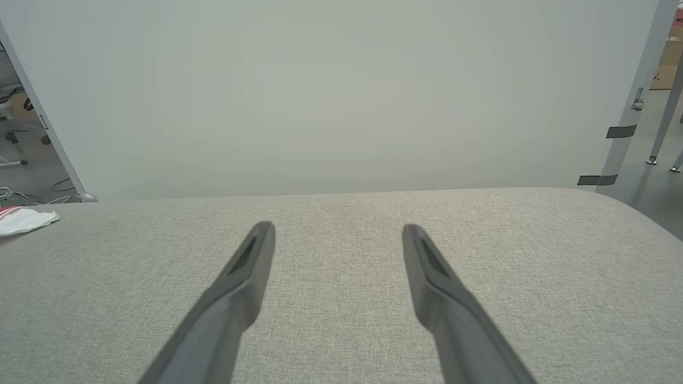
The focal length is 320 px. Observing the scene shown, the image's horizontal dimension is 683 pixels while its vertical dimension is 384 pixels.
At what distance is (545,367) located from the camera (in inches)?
8.49

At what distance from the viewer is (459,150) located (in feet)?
2.02

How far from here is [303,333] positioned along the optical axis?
0.24 metres

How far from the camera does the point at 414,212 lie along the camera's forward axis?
15.91 inches

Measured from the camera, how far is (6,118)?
2085 mm

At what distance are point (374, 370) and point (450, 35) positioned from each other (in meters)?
0.51

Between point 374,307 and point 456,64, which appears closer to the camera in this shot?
point 374,307

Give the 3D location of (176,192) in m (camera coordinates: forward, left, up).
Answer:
(0.759, 0.398, -0.001)

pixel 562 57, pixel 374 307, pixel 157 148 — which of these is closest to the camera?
pixel 374 307

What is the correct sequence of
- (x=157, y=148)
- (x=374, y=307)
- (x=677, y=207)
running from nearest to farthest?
(x=374, y=307)
(x=157, y=148)
(x=677, y=207)

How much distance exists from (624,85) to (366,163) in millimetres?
444

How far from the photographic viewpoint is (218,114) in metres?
0.65

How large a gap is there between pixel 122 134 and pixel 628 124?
99.7 cm

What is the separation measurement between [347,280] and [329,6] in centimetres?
45.3

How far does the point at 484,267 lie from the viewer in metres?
0.30

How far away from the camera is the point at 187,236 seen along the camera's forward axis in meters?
0.37

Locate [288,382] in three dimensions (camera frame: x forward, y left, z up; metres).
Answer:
(0.211, 0.036, -0.130)

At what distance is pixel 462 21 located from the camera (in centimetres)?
51.7

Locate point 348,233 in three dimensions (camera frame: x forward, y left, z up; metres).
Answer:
(0.361, -0.008, -0.048)

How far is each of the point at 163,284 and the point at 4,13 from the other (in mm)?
749

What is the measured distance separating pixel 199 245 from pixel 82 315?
0.12m

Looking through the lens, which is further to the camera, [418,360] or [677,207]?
[677,207]

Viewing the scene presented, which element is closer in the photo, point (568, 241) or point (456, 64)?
point (568, 241)
